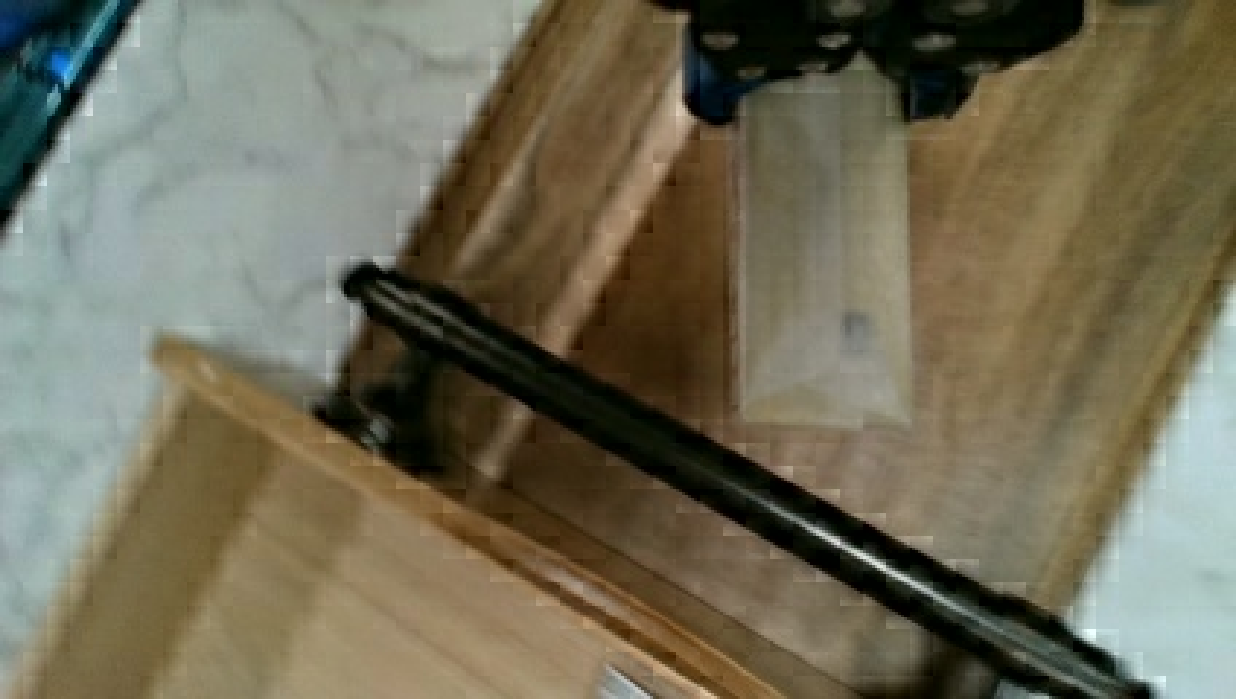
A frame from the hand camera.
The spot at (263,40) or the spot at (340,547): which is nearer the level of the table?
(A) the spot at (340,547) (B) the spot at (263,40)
B
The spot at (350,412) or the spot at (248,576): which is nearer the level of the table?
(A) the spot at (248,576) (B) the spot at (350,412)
A
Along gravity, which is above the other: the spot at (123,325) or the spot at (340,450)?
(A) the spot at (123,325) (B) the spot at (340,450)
B
